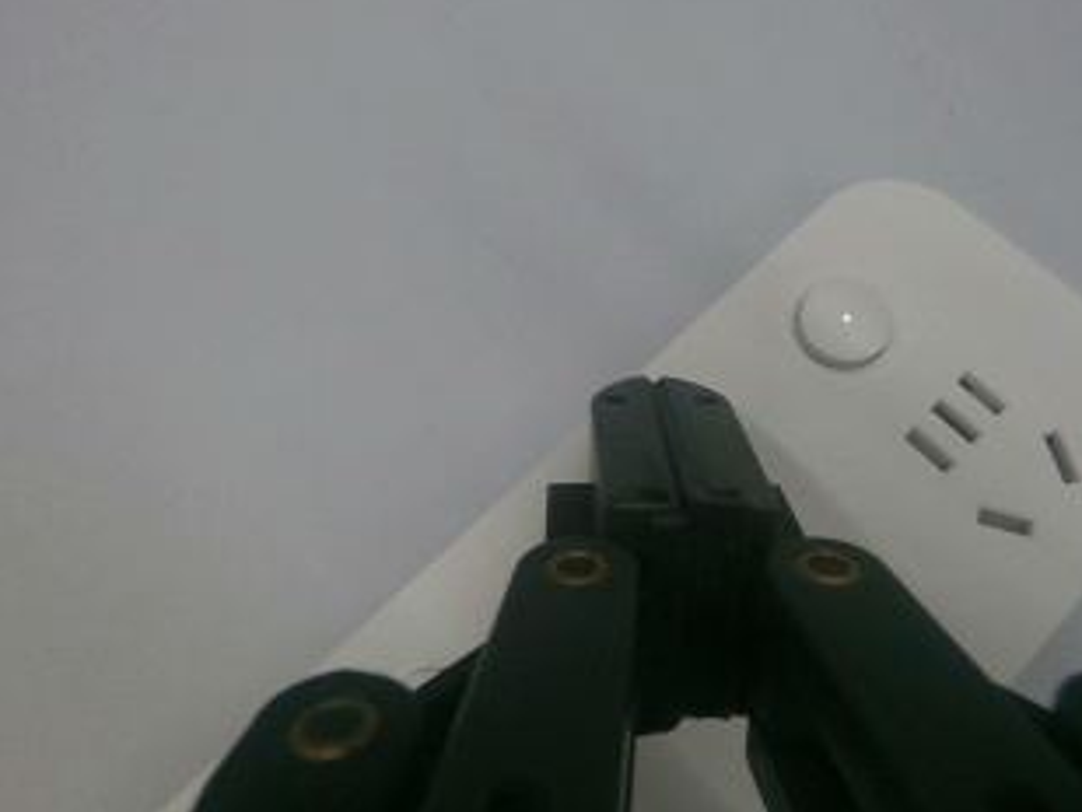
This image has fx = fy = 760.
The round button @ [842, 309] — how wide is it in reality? Approximately 0.014 meters.
